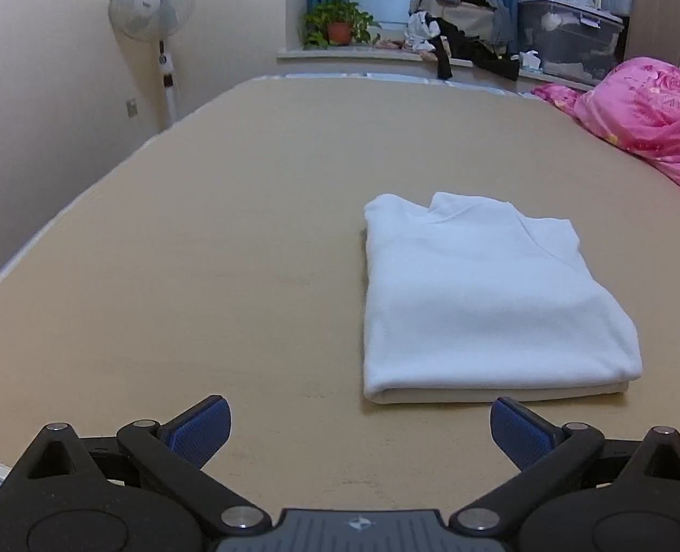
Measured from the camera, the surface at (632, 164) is 91 centimetres away.
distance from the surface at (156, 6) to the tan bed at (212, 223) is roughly 182 centimetres
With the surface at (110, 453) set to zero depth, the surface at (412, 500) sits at 16 centimetres.
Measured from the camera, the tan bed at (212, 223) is 54 centimetres away.
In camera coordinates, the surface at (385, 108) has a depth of 107 centimetres.
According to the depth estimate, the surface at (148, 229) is 53 centimetres from the camera.
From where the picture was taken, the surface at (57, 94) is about 140 centimetres away.
